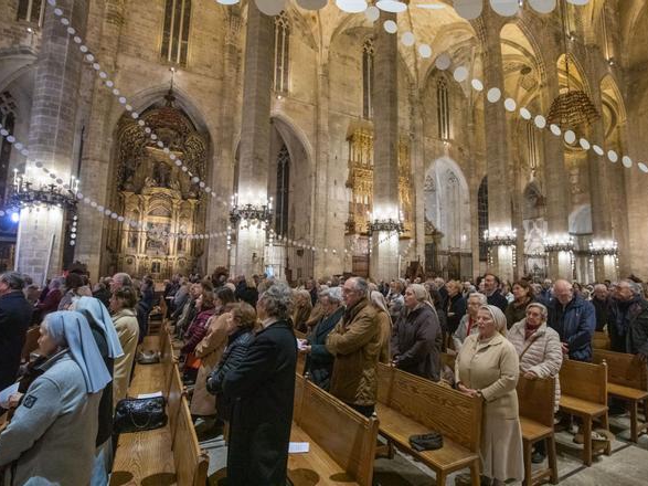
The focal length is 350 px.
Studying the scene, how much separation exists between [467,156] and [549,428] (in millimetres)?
21875

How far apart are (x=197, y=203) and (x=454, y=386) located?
1572cm

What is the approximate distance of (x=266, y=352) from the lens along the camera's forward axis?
1.87 meters

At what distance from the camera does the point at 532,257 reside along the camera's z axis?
22.8 metres

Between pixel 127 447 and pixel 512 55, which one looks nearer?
pixel 127 447

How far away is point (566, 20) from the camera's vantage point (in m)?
18.7

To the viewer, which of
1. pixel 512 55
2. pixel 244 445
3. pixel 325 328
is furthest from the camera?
pixel 512 55

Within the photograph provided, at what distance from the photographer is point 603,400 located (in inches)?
139

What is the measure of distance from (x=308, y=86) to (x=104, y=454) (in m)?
18.5

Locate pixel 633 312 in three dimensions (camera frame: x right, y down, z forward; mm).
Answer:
(3933, 879, 4478)

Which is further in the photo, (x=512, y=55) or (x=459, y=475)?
(x=512, y=55)

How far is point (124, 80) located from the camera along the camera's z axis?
14278 mm

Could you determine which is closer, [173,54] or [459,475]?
[459,475]

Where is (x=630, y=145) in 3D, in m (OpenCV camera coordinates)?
(16.65, -5.30, 19.09)

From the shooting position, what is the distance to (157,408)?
2.93 metres

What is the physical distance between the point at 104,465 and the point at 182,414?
570mm

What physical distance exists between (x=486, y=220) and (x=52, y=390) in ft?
80.3

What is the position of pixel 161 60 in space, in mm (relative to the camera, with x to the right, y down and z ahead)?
(-7048, -7926, 15151)

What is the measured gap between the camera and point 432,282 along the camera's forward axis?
819cm

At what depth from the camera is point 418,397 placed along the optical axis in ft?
10.0

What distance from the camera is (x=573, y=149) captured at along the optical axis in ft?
72.1

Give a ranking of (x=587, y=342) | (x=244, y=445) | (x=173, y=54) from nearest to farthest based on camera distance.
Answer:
(x=244, y=445)
(x=587, y=342)
(x=173, y=54)

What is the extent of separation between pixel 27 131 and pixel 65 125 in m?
8.25
